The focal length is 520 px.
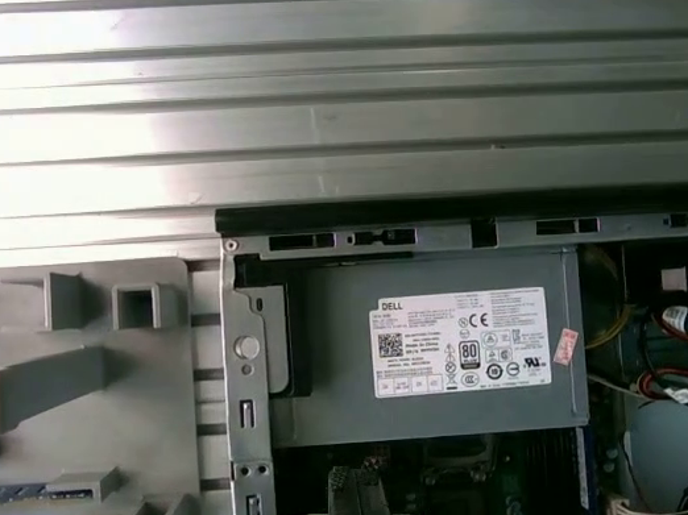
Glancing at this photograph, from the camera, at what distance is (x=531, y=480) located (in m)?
0.361

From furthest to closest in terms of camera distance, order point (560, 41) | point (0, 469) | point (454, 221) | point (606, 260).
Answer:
point (560, 41) > point (0, 469) > point (606, 260) > point (454, 221)

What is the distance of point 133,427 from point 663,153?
17.42 inches

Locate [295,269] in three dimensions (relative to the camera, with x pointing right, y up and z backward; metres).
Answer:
(-0.020, -0.005, -0.216)

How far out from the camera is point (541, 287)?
0.231 metres

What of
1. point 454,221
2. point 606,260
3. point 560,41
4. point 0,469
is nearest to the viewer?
point 454,221

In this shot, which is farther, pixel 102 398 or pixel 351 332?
pixel 102 398

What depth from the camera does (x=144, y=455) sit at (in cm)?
35.9

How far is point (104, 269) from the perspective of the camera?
0.369 m

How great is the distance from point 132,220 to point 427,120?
0.757 ft

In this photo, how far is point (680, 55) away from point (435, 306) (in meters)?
0.335

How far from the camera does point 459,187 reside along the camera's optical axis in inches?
15.54

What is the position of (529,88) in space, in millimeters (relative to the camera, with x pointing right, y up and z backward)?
(139, 127, -404)

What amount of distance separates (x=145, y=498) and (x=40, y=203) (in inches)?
8.96

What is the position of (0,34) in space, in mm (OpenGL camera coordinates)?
(-256, 166, -383)

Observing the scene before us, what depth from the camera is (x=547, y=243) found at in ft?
0.734

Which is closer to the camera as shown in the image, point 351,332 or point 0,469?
point 351,332

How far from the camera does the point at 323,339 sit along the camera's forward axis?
0.731ft

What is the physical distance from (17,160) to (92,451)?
0.220 metres

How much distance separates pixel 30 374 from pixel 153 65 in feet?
0.792

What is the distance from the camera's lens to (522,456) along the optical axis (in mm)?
363

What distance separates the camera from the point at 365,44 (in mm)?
399

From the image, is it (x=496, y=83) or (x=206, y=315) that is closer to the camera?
(x=206, y=315)
